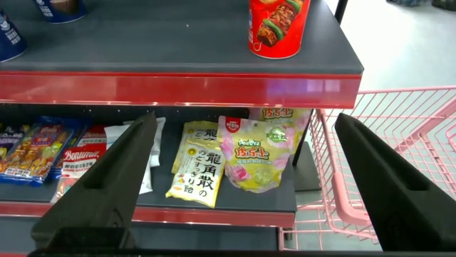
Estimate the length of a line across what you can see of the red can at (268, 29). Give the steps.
Actual size ≈ 6.1 cm
Endpoints: (249, 29), (303, 29)
Apparent size = 303 − 249 = 54 px
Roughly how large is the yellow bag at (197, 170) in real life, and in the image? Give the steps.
Actual size ≈ 18.2 cm
Endpoints: (190, 200), (205, 140)
Apparent size = √((205 − 190)² + (200 − 140)²) = 62 px
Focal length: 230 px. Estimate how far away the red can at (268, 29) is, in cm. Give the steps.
Distance = focal length × actual size ÷ apparent size = 230 × 6.1 ÷ 54 = 26.0 cm
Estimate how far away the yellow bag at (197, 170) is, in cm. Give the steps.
Distance = focal length × actual size ÷ apparent size = 230 × 18.2 ÷ 62 = 67.5 cm
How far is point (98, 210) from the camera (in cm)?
7.0
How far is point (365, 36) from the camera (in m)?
2.103
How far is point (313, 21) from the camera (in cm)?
34.7
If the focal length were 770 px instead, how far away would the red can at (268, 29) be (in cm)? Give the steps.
Distance = focal length × actual size ÷ apparent size = 770 × 6.1 ÷ 54 = 87.0 cm
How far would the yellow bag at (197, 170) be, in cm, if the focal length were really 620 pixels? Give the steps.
Distance = focal length × actual size ÷ apparent size = 620 × 18.2 ÷ 62 = 182.0 cm
